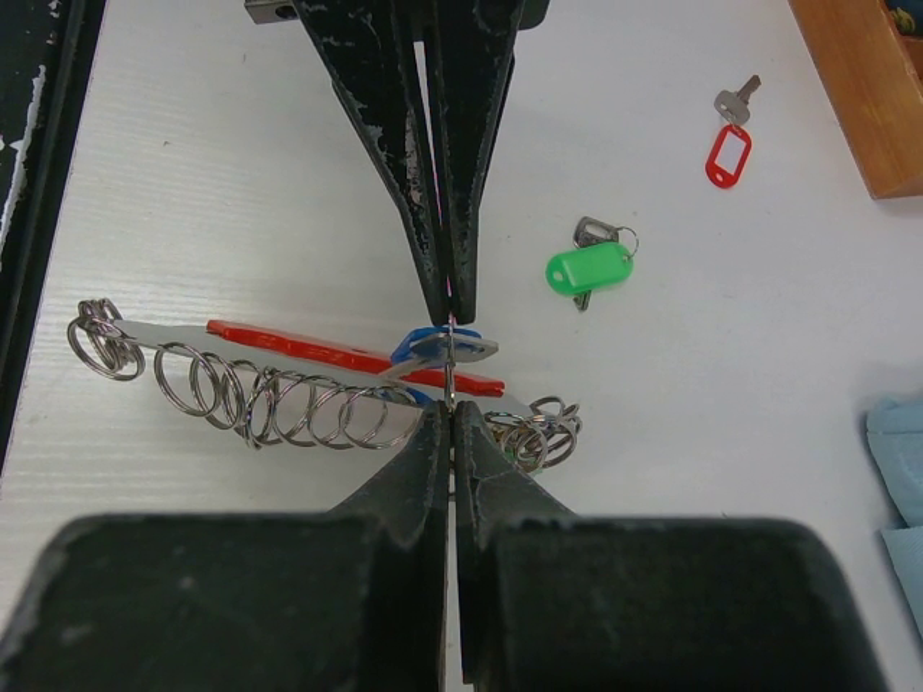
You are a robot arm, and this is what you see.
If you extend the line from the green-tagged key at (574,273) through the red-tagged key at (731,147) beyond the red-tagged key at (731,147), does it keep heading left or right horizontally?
right
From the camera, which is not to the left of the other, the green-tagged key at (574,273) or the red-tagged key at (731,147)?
the red-tagged key
